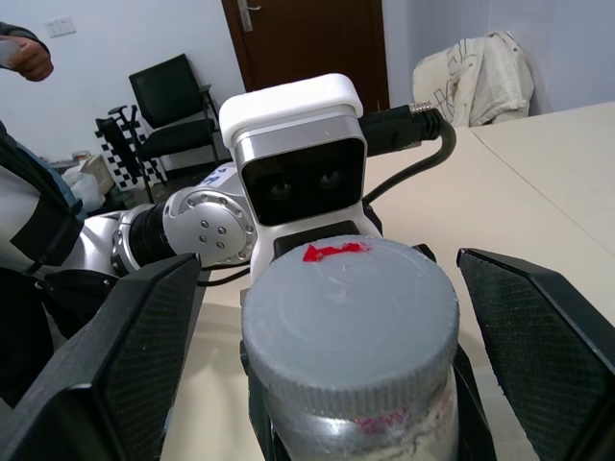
Query: Is the lid at (348, 319) nearer to the camera than the spot at (503, 169), or the other way round?
Result: The lid at (348, 319), I think.
Query: Is the spot at (228, 230) nearer to the camera than the spot at (135, 335), or the other way round?
Result: The spot at (135, 335), I think.
Query: Is the spot at (581, 331) nearer to the camera than the spot at (263, 249), or the other way round?
Result: The spot at (581, 331), I think.
Query: Is the spot at (123, 323) nearer to the camera than the spot at (554, 217), or the other way round?
Result: The spot at (123, 323), I think.
